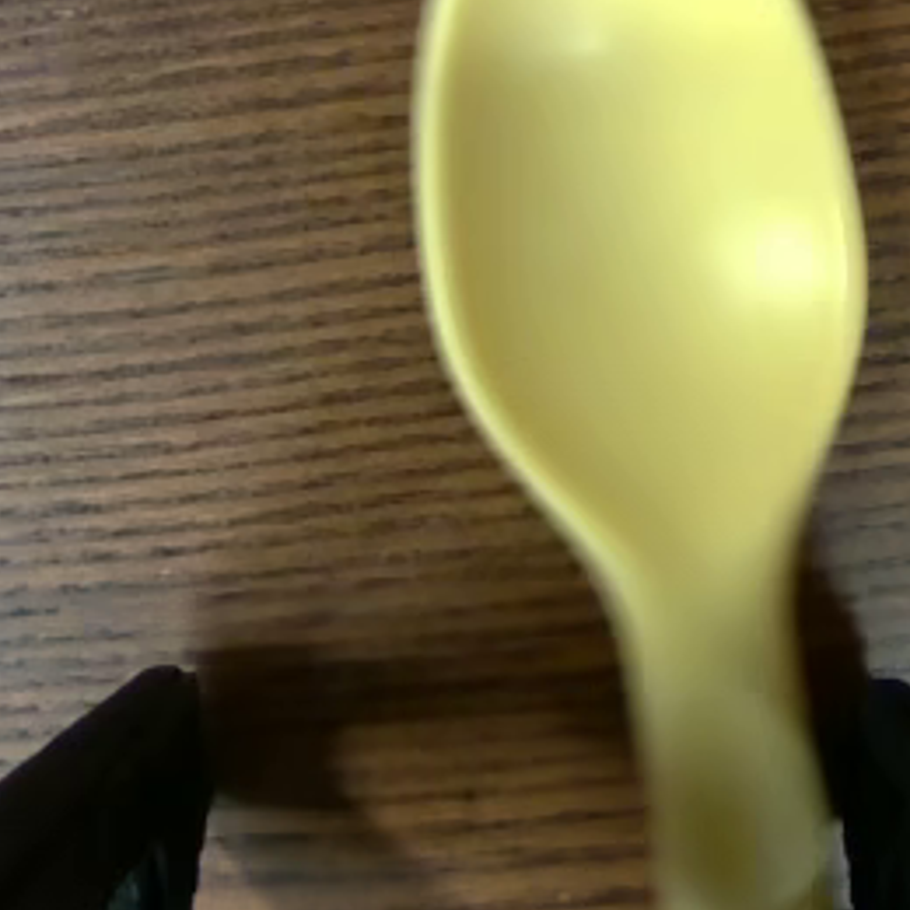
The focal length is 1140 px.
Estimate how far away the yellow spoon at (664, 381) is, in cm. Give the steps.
Real span ~ 3.1 cm
Endpoints: (461, 391), (852, 372)
Apparent span = sqrt((852 - 461)**2 + (391 - 372)**2) = 391 px
Distance from the camera = focal length * real span / apparent span = 1140 * 3.1 / 391 = 9.0 cm
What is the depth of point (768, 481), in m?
0.091
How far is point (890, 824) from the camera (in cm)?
8.2
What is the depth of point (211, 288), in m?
0.095
